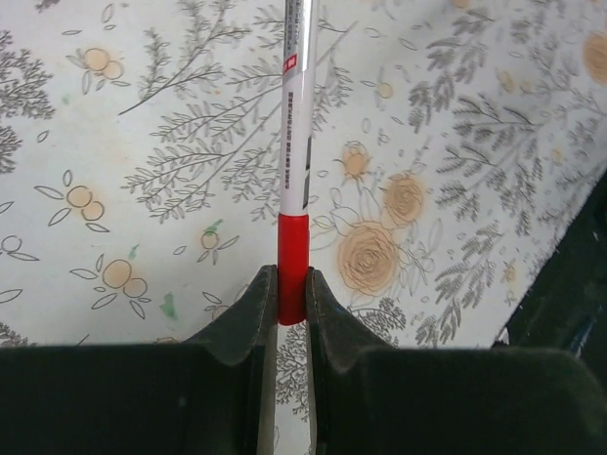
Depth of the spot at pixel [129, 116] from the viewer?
17.0 centimeters
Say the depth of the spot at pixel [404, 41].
23.0 centimeters
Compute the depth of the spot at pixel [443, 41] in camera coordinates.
24.2 centimeters
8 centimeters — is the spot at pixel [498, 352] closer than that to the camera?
Yes
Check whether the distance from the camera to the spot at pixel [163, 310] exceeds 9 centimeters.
Yes
